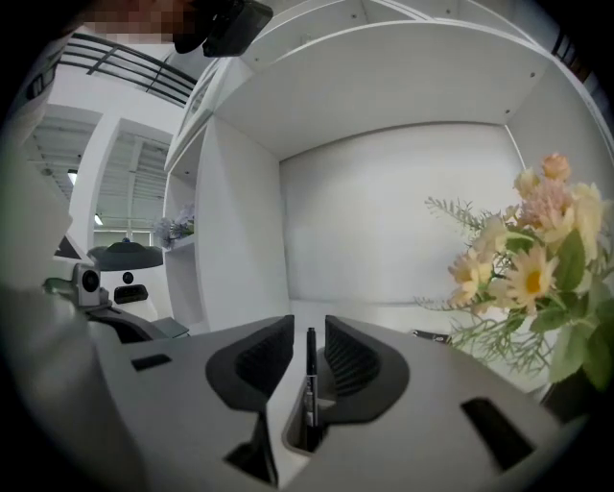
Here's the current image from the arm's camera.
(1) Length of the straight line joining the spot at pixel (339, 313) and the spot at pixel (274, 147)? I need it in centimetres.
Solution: approx. 47 cm
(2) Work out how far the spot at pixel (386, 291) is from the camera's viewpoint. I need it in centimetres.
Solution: approx. 30 cm
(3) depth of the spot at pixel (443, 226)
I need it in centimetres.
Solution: approx. 24 cm
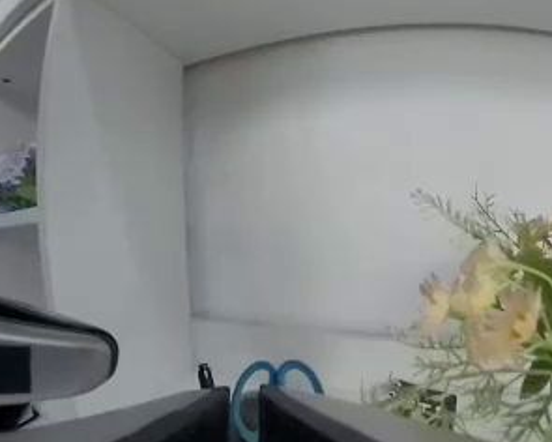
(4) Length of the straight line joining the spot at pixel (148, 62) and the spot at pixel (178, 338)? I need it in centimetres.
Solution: approx. 40 cm
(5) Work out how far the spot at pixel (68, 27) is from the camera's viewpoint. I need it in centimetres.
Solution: approx. 22 cm
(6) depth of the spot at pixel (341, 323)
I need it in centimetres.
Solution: approx. 38 cm
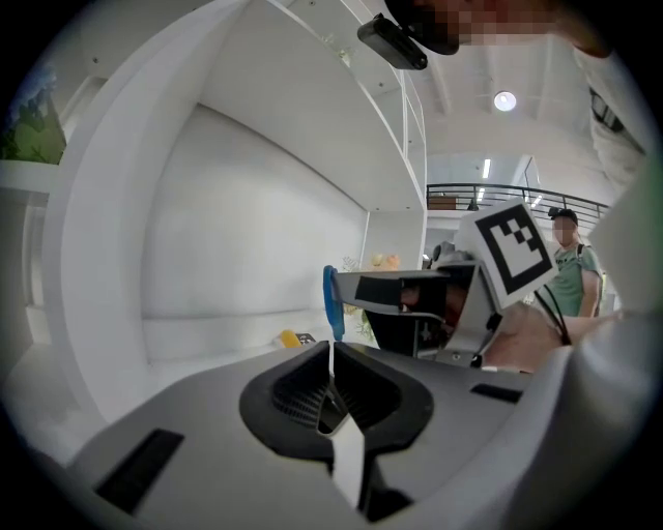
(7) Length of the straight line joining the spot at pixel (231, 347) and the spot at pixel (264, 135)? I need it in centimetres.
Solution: approx. 49 cm
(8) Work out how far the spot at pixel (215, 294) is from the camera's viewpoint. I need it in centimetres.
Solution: approx. 28 cm
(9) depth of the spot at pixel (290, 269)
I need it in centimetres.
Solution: approx. 42 cm
